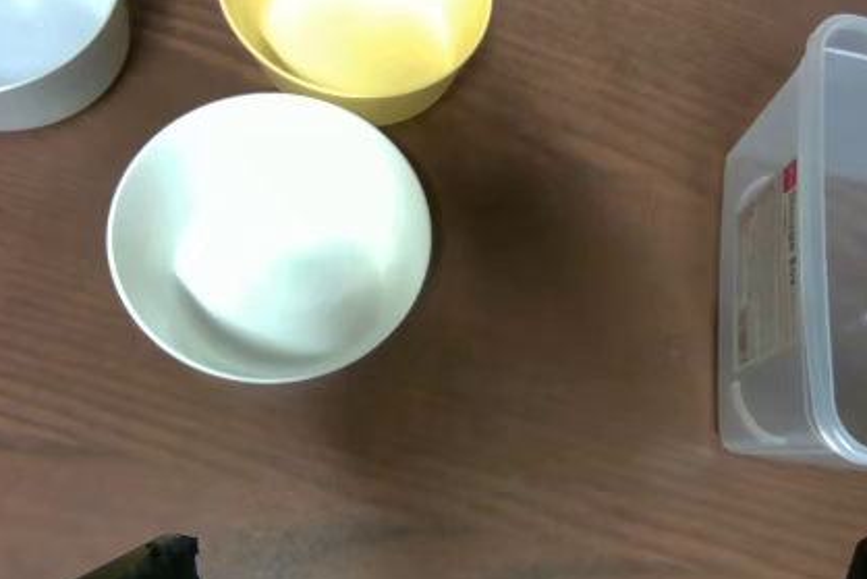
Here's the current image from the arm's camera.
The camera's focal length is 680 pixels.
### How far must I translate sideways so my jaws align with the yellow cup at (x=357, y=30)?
7.8 cm left

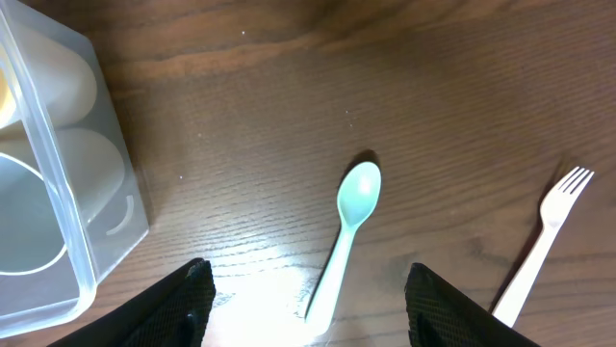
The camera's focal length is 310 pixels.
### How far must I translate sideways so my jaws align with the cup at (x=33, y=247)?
16.0 cm left

